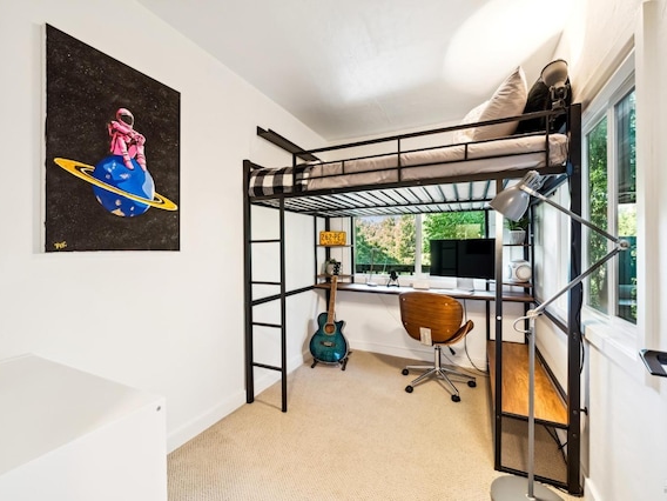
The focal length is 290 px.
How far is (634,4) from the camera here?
3.58 feet

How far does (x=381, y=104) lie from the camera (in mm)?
2799

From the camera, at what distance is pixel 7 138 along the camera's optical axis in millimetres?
1162

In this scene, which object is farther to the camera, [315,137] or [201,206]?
[315,137]

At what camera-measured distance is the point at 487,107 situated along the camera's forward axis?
1830mm

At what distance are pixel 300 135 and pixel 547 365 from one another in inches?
119

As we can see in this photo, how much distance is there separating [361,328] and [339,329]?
56cm

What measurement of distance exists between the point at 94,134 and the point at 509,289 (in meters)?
3.46

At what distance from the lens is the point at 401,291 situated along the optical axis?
124 inches

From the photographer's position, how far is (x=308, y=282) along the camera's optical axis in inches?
134

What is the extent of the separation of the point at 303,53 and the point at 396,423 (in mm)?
2692

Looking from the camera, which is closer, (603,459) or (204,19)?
(603,459)

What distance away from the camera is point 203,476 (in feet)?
5.29

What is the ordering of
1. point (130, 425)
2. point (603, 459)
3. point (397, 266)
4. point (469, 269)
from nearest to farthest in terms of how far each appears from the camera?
point (130, 425), point (603, 459), point (469, 269), point (397, 266)

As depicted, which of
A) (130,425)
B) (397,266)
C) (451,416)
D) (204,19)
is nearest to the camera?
(130,425)

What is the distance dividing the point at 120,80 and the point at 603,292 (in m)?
2.80

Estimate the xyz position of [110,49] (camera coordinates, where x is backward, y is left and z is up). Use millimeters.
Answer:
(-1507, 1149, 1033)

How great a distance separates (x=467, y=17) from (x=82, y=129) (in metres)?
2.16

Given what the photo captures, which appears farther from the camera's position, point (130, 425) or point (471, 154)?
point (471, 154)

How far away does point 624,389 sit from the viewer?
1.18 meters

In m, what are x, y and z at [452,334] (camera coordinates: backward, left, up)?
(-2.50, -1.00, -0.71)

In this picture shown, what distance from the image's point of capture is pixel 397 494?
1.51 meters

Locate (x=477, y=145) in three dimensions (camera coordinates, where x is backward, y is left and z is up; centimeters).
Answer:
(-169, -82, 60)
